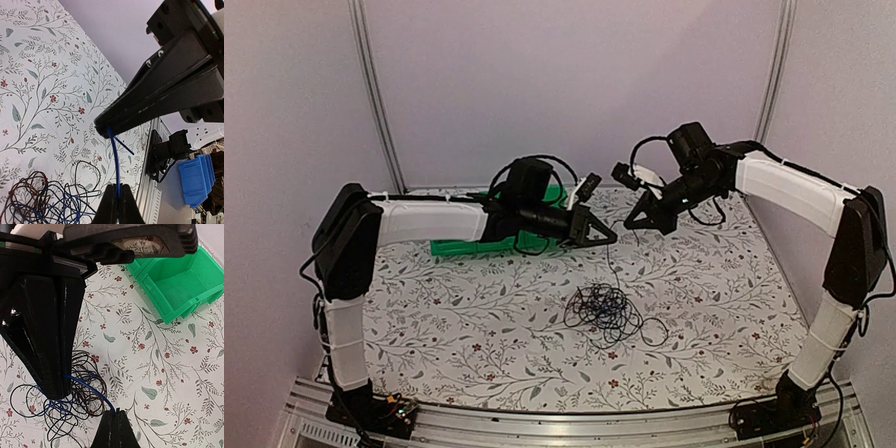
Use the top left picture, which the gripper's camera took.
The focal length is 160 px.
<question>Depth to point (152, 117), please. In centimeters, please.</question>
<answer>8.7 centimeters</answer>
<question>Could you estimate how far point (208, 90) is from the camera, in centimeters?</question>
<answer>7.9 centimeters</answer>
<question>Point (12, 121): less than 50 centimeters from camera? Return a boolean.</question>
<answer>true</answer>
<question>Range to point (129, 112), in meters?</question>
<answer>0.086 meters</answer>
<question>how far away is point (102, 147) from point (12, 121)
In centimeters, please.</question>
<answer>20.9 centimeters</answer>
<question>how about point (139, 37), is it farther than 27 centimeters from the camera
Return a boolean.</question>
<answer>true</answer>
